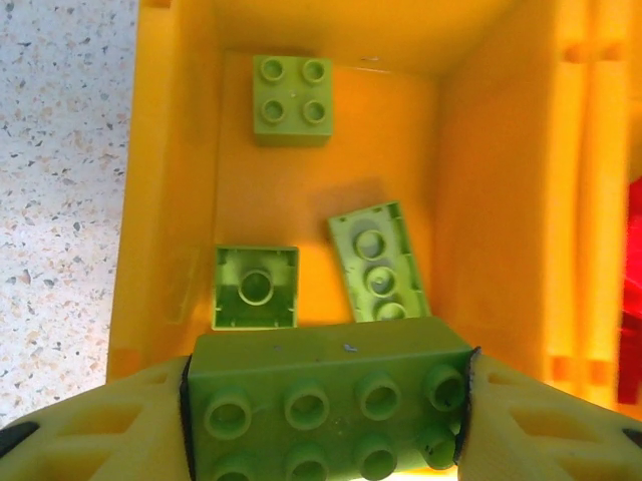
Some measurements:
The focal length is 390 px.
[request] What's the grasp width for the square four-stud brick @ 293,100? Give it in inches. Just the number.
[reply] 1.2
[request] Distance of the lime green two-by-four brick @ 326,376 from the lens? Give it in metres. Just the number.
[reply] 0.078
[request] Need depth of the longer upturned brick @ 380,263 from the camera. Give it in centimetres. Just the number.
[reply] 16.6
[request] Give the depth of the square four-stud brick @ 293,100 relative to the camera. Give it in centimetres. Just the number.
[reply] 15.4
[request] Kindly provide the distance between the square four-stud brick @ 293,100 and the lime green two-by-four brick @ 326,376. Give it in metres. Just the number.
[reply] 0.113
